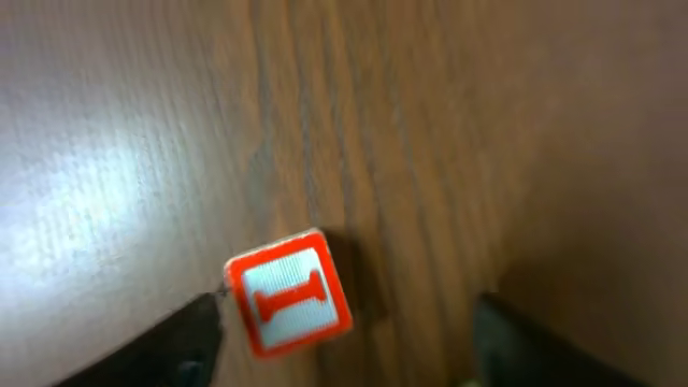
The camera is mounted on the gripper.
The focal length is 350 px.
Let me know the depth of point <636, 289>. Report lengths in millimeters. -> 141 mm
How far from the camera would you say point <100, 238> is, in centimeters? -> 12.6 cm
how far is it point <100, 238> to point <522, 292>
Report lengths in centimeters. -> 16.1 cm
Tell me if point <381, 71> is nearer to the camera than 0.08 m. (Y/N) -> N
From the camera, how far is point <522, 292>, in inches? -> 5.4 in
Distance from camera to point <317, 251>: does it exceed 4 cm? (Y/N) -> Y
